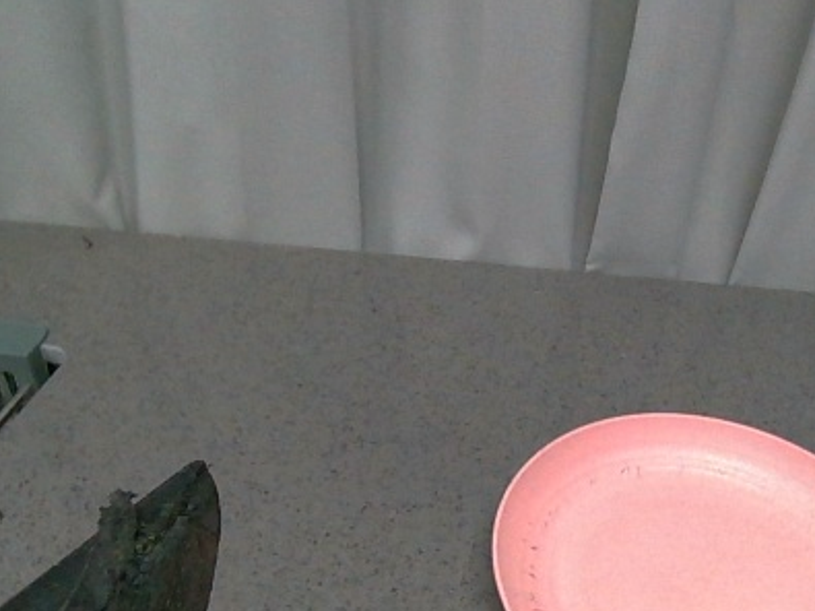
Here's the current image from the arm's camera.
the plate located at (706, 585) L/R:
Right
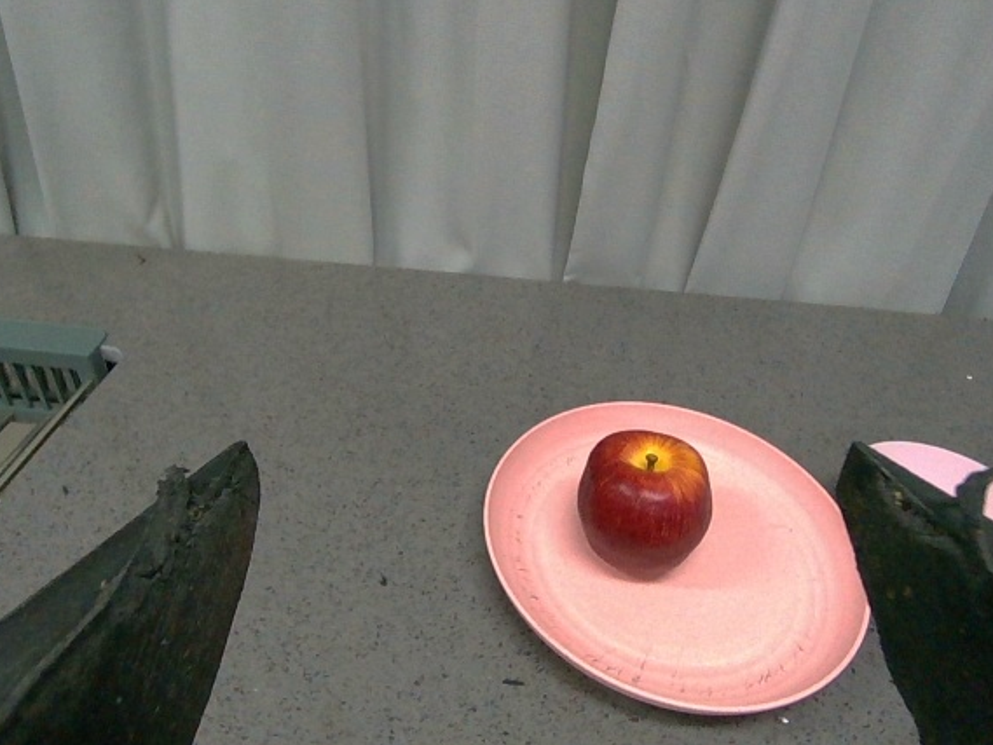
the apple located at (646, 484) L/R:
Right
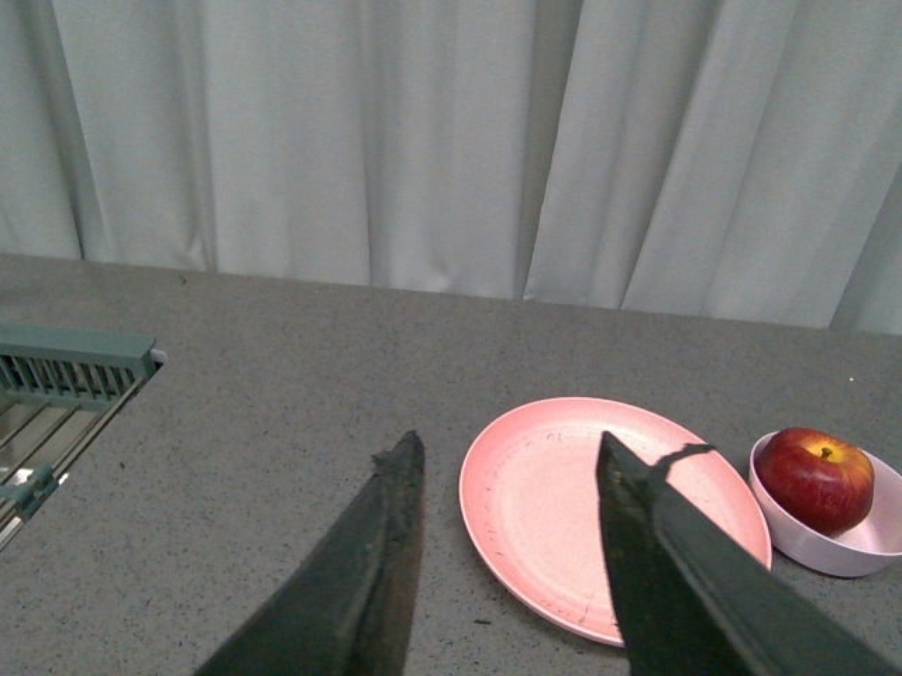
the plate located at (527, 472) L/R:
Right
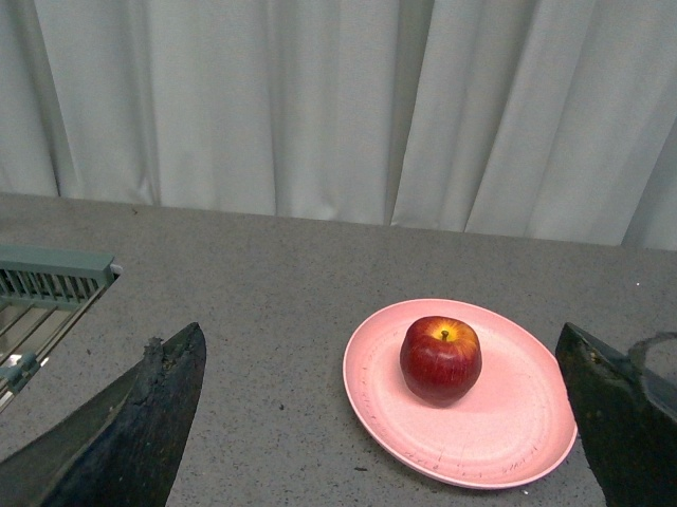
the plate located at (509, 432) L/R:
Right
